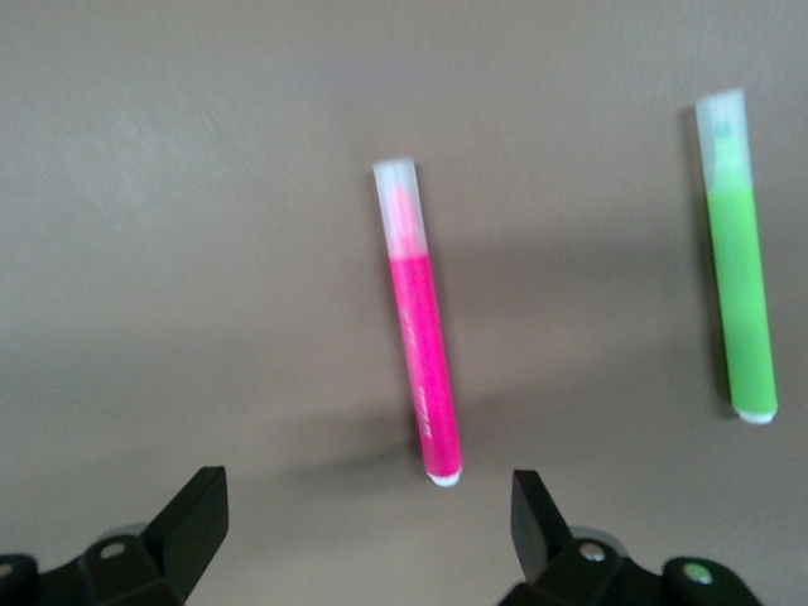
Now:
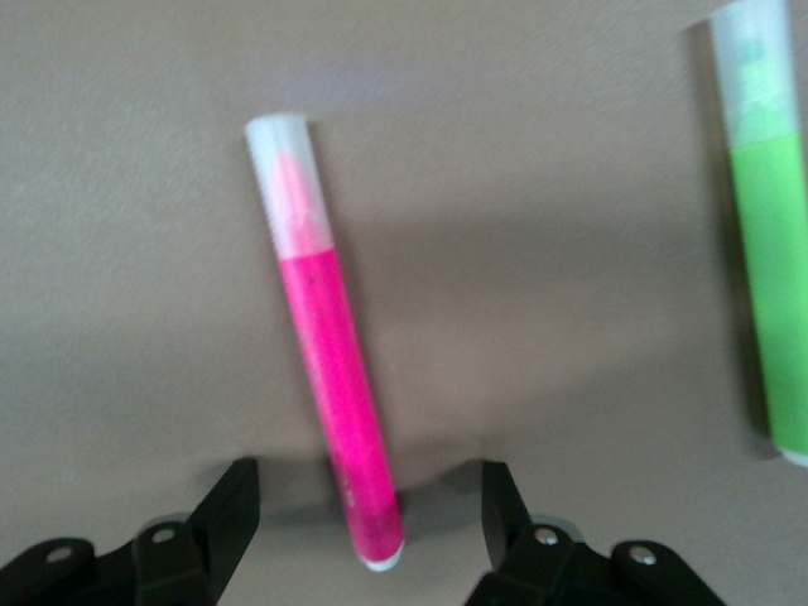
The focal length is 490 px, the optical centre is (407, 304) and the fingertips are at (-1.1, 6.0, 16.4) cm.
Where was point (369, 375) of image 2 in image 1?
[444, 345]
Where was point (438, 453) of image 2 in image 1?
[490, 405]
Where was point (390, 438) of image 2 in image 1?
[458, 391]
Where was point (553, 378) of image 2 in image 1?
[576, 354]
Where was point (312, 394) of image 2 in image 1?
[405, 355]
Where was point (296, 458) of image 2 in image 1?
[387, 406]
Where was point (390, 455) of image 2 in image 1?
[456, 404]
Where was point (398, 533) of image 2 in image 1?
[458, 460]
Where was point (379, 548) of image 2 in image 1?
[445, 468]
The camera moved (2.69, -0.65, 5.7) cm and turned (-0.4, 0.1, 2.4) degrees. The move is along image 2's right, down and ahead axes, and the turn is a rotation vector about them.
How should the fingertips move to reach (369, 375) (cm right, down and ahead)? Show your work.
Same point in image 1: (444, 345)
Lens distortion: small
With the camera's turn undone = (444, 345) rotated by (0.4, -0.1, -2.4) degrees = (445, 340)
Shift in x = 445 − 369 = 76 px
Pixels from centre = 445 − 407 = 38 px
Depth = (focal length × move right − pixels from centre × move ahead) ÷ shift = (490 × 2.69 − 38 × 5.7) ÷ 76 = (1318.1 − 216.6) ÷ 76 = 1101.5 ÷ 76 = 14.5 cm
Right of the camera = (x − centre x) × depth ÷ focal length = (369 − 407) × 14.5 ÷ 490 = -1.1 cm
Down from the camera = (y − centre y) × depth ÷ focal length = (375 − 304) × 14.5 ÷ 490 = 2.1 cm
From the fingertips = (right, down, depth) − fingertips = (-1.1, 2.1, 14.5) − (-1.1, 6.0, 16.4) = (0.0, -3.9, -1.9) cm
If I closed now, would that point be between the fingertips? no
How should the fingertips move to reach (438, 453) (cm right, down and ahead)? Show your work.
Same point in image 1: (490, 405)
Lens distortion: small
With the camera's turn undone = (490, 405) rotated by (0.4, -0.1, -2.4) degrees = (493, 398)
Shift in x = 493 − 438 = 55 px
Pixels from centre = 493 − 407 = 86 px
Depth = (focal length × move right − pixels from centre × move ahead) ÷ shift = (490 × 2.69 − 86 × 5.7) ÷ 55 = (1318.1 − 490.2) ÷ 55 = 827.9 ÷ 55 = 15.1 cm
Right of the camera = (x − centre x) × depth ÷ focal length = (438 − 407) × 15.1 ÷ 490 = 1.0 cm
Down from the camera = (y − centre y) × depth ÷ focal length = (453 − 304) × 15.1 ÷ 490 = 4.6 cm
From the fingertips = (right, down, depth) − fingertips = (1.0, 4.6, 15.1) − (-1.1, 6.0, 16.4) = (2.1, -1.4, -1.3) cm
If I closed now, would that point be between the fingertips? maybe
